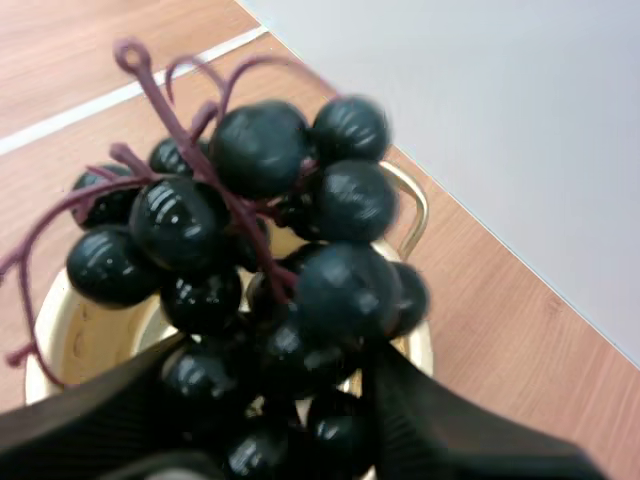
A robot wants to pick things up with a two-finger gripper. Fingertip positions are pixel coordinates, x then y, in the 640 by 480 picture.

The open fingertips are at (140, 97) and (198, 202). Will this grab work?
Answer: Yes

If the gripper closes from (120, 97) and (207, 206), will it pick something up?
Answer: Yes

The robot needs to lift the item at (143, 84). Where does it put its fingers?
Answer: [[124, 162], [199, 136]]

